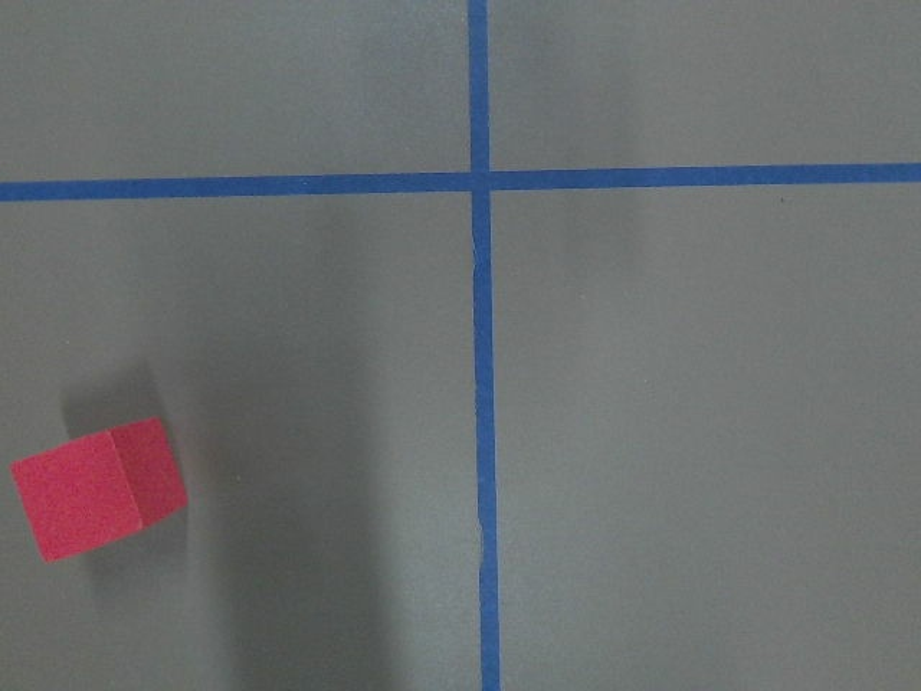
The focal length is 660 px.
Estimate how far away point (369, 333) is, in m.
0.36
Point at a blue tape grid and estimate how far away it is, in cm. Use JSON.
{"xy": [481, 180], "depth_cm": 35.5}
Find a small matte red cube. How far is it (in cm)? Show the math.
Location: (110, 482)
Edges: (83, 438), (118, 537)
Size in the image = √((118 - 83)² + (537 - 438)²) = 105 px
Physical size ≈ 4.9 cm
Distance from the camera = focal length · physical size / size in the image = 660 · 4.9 / 105 = 30.8 cm
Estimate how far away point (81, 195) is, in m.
0.35
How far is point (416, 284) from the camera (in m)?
0.36
